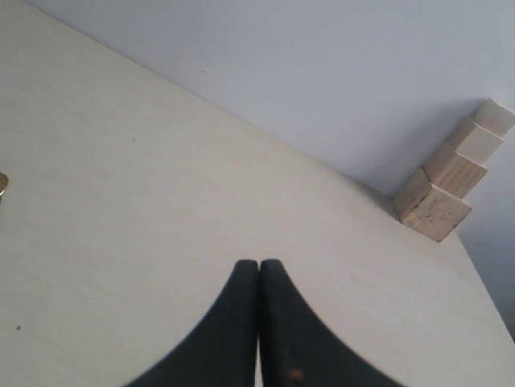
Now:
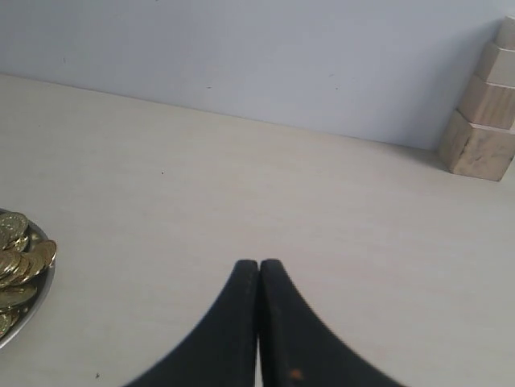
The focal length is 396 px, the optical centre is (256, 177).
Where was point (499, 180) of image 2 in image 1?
[439, 241]
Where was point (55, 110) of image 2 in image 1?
[37, 41]
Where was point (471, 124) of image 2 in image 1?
[431, 184]
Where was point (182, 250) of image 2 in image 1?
[136, 223]
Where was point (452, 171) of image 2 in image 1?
[402, 221]
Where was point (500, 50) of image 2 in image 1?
[476, 126]
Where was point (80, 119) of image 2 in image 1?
[62, 60]
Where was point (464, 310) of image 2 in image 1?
[385, 352]
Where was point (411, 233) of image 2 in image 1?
[354, 268]
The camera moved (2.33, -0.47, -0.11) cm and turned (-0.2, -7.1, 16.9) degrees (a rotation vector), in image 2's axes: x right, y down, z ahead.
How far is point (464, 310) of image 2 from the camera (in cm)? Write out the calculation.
In image 1: (385, 352)
Lens distortion: small
Without the rotation = (385, 352) rotated by (0.2, 7.1, -16.9) degrees = (490, 305)
Shift in x = 490 - 464 = 26 px
Pixels from centre = 490 - 256 = 234 px
Depth = (focal length * move right - pixels from centre * move ahead) / shift = (396 * 2.33 - 234 * (-0.11)) / 26 = (922.68 - (-25.74)) / 26 = 948.42 / 26 = 36.5 cm
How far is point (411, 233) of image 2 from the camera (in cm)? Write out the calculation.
In image 1: (354, 268)
Lens distortion: small
Without the rotation = (354, 268) rotated by (0.2, 7.1, -16.9) degrees = (431, 229)
Shift in x = 431 - 411 = 20 px
Pixels from centre = 431 - 256 = 175 px
Depth = (focal length * move right - pixels from centre * move ahead) / shift = (396 * 2.33 - 175 * (-0.11)) / 20 = (922.68 - (-19.25)) / 20 = 941.93 / 20 = 47.1 cm
